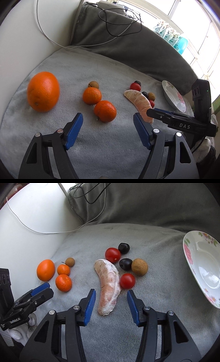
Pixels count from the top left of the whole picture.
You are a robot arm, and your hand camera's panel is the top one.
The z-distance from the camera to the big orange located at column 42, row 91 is 9.3cm.
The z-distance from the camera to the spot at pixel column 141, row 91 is 25.7cm.
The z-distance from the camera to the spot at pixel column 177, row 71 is 34.5cm.
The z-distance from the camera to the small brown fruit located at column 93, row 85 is 17.8cm.
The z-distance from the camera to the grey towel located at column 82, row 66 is 23.6cm.
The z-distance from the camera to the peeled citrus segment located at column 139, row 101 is 20.6cm.
